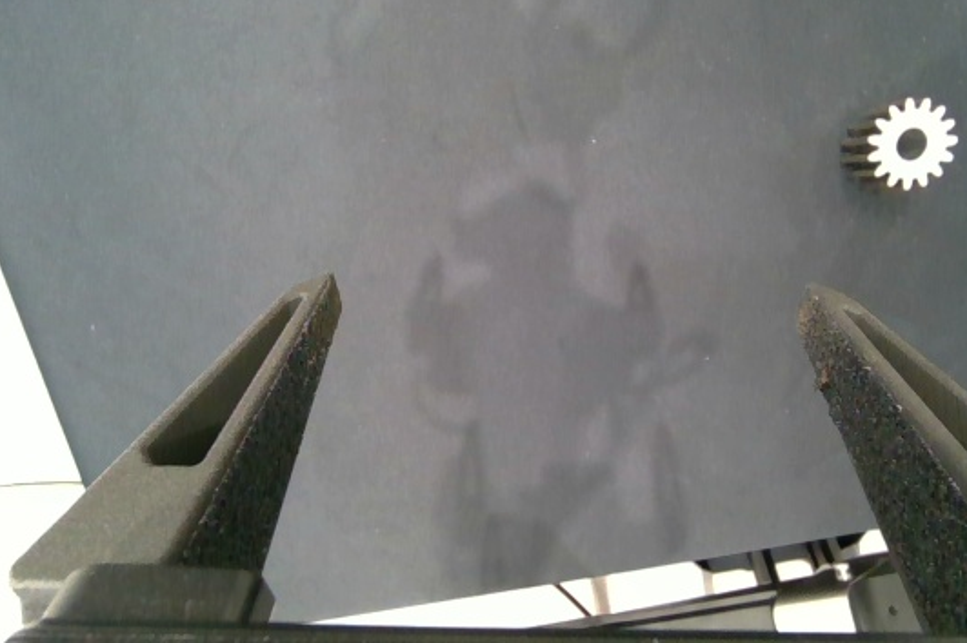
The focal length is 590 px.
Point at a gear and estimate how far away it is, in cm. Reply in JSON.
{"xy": [897, 146], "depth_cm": 29.2}
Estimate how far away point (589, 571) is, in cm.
35.7
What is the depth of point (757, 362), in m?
0.329
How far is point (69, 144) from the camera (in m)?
0.300
